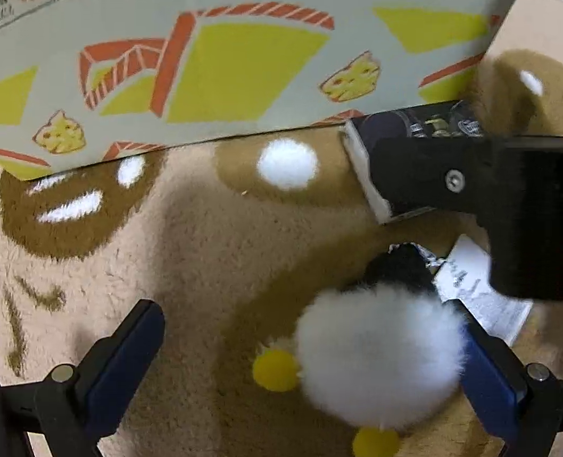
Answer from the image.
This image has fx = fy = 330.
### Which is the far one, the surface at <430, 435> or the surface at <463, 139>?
the surface at <430, 435>

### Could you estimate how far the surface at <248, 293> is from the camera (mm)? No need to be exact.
about 125 millimeters

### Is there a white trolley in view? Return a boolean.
false

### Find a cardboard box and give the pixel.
<219, 32>

